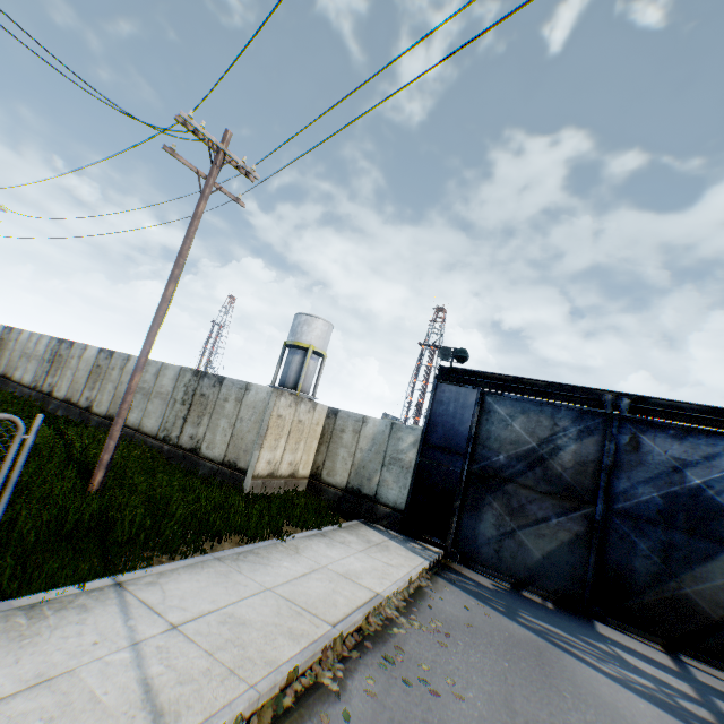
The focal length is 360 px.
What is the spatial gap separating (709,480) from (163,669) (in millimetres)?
12626

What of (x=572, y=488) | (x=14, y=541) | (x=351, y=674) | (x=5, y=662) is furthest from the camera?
(x=572, y=488)

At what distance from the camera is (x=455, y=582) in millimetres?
9695

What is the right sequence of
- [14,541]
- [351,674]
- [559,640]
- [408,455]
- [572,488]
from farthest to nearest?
[408,455]
[572,488]
[559,640]
[14,541]
[351,674]

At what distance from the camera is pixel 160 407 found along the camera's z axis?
14.4 meters

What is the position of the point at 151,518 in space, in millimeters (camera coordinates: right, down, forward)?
(-4373, 3248, 7504)

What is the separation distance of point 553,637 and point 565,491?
4116mm

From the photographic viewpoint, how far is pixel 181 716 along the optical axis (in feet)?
11.2

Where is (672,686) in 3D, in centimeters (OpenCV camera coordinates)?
(610, 637, 711)

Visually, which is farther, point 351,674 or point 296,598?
point 296,598

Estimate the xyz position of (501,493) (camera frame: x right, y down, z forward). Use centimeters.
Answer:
(445, 420, 1153)

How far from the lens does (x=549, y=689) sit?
19.2ft

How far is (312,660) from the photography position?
16.1 ft

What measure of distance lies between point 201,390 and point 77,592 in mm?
9370

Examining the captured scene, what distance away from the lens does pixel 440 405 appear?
42.8ft

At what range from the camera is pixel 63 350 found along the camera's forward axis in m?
18.8

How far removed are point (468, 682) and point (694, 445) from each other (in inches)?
356

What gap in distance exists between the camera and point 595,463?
1073 cm

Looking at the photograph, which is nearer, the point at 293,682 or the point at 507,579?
the point at 293,682

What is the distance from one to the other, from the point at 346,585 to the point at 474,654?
99.5 inches

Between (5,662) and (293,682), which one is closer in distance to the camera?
(5,662)

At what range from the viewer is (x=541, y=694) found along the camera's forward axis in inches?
224

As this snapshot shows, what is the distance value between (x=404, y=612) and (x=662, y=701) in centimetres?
467
